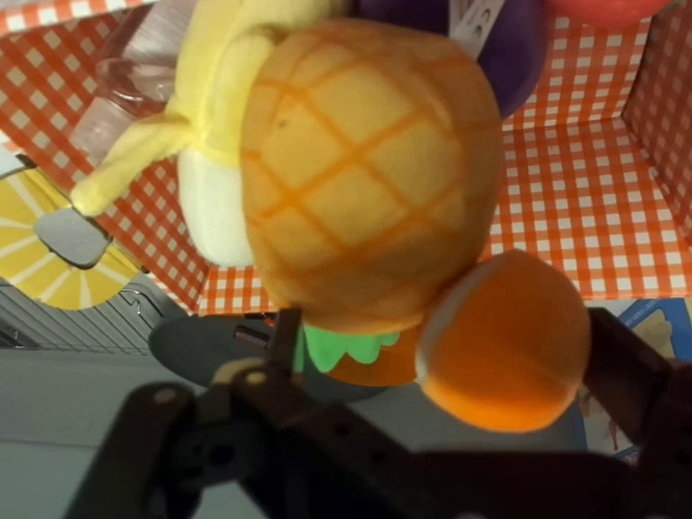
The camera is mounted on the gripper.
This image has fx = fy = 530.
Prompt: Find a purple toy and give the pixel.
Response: (x=516, y=58)

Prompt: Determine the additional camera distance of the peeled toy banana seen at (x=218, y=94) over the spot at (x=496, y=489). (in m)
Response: How much farther the peeled toy banana seen at (x=218, y=94) is than the spot at (x=496, y=489) from the camera: 0.080 m.

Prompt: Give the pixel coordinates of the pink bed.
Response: This photo doesn't show any pink bed.

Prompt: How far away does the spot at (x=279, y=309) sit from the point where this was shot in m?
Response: From where the picture was taken, the spot at (x=279, y=309) is about 0.164 m away.

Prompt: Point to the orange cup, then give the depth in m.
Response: I don't see any orange cup in this image.

